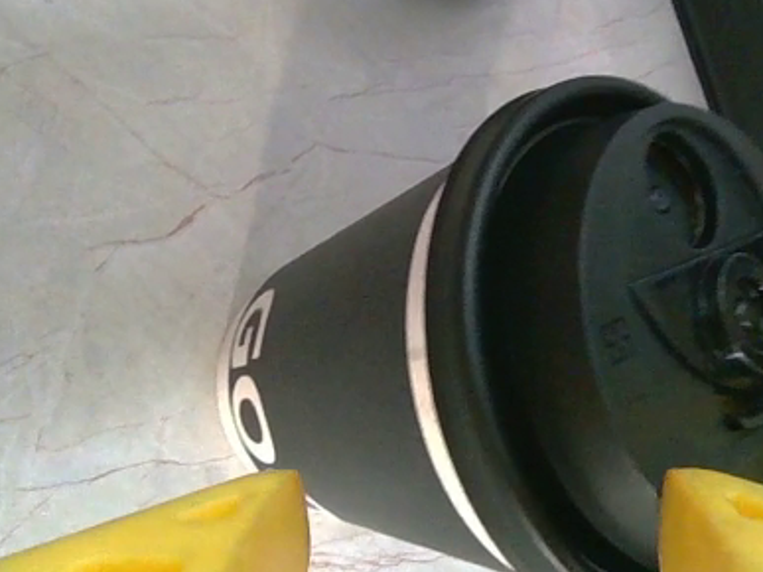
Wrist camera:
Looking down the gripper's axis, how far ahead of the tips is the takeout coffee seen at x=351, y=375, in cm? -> About 3.5 cm
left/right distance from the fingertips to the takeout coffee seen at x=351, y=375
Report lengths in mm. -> Left: 21 mm
